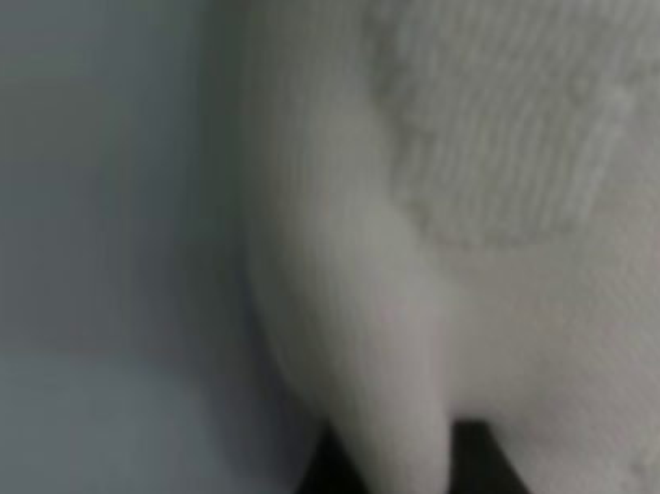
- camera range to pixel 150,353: 0.111 m
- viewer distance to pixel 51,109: 0.102 m
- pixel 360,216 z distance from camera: 0.097 m
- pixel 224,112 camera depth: 0.101 m
